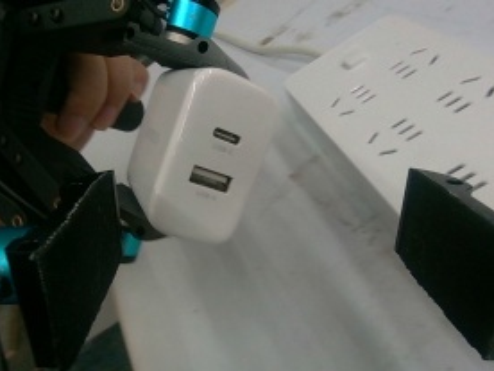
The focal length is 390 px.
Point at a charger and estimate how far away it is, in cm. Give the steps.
Position in the image: (208, 122)
Endpoints: (169, 233), (227, 73)
Size in pixels = √((227 - 169)² + (233 - 73)²) = 170 px
Real size ≈ 4.7 cm
Depth = focal length × real size / size in pixels = 390 × 4.7 / 170 = 10.8 cm
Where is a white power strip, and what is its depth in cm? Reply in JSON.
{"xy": [417, 103], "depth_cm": 19.9}
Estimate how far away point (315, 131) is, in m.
0.241
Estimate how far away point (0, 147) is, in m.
0.150
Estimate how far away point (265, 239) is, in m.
0.231
